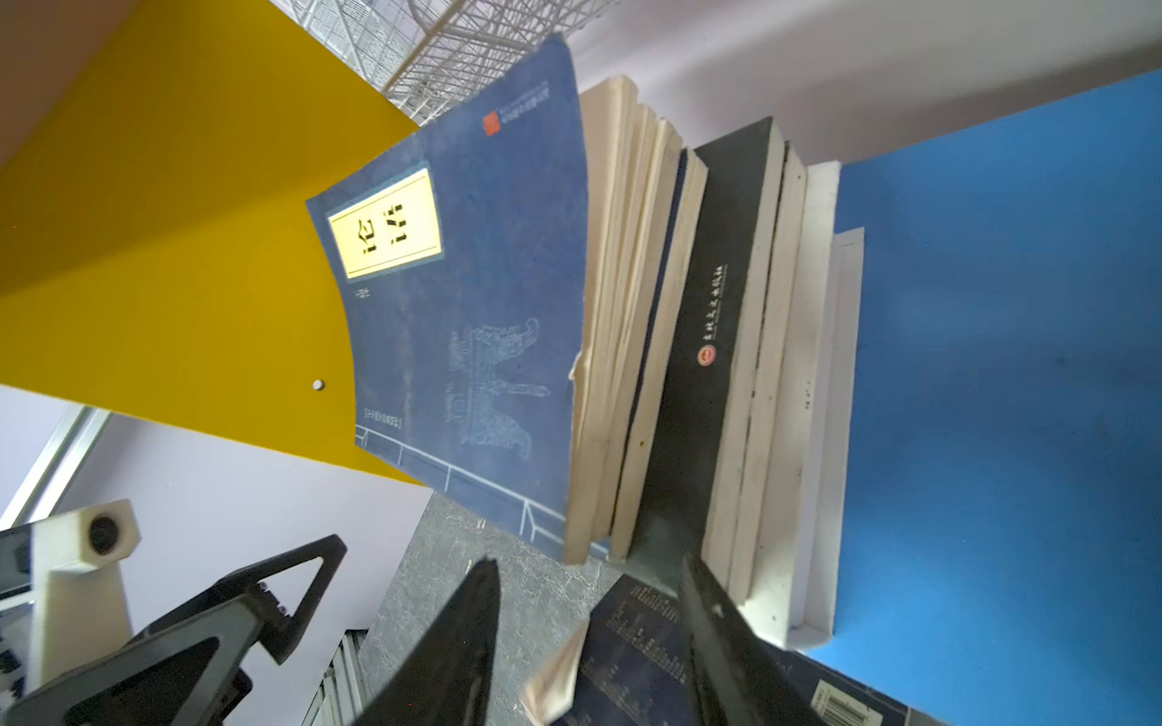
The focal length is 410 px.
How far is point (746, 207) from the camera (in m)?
0.134
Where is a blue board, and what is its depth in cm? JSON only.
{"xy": [998, 618], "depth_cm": 11.3}
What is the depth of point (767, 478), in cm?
12.8
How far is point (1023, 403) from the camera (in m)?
0.126
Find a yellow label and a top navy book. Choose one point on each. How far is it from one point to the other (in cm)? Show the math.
Yellow label: at (385, 230), depth ~ 18.2 cm
Top navy book: at (454, 228), depth ~ 14.8 cm
Offset across the image ~ 4.3 cm
Depth offset = 18.2 - 14.8 = 3.4 cm
Straight-line distance = sqrt(offset across the image**2 + depth offset**2) = sqrt(4.3**2 + 3.4**2) = 5.5 cm
